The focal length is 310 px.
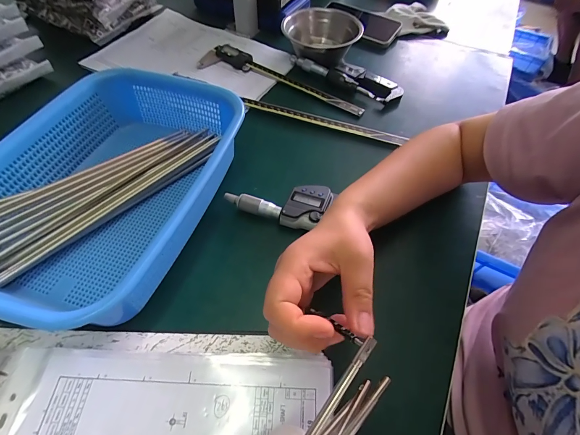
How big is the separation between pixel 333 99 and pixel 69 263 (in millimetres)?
388

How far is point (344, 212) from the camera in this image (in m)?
0.252

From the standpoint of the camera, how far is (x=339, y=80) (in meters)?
0.472

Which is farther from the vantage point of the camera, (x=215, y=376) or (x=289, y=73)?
(x=289, y=73)

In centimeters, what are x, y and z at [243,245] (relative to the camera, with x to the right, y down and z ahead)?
(-5.0, 3.0, 33.5)

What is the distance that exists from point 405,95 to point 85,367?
49.2cm

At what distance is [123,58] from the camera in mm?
498

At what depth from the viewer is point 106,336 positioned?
272 millimetres

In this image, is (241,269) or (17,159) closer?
(241,269)

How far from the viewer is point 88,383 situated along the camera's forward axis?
23.2 cm

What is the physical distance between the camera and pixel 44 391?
22.5 cm

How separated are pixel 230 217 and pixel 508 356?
0.923 ft

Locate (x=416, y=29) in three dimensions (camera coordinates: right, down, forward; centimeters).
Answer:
(23.4, -34.7, 57.6)

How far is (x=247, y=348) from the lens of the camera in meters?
0.269

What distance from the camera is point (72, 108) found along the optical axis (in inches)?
14.65

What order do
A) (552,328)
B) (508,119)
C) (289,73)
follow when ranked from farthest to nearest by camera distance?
(289,73) → (508,119) → (552,328)

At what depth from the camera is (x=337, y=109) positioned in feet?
1.479

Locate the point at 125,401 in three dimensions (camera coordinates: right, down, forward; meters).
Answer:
(-0.119, 0.134, 0.227)

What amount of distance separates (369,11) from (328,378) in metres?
0.616

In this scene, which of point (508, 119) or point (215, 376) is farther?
point (508, 119)

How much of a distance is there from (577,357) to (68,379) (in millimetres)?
344

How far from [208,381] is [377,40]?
22.40 inches

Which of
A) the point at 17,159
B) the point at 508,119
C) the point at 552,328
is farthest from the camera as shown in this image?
the point at 17,159
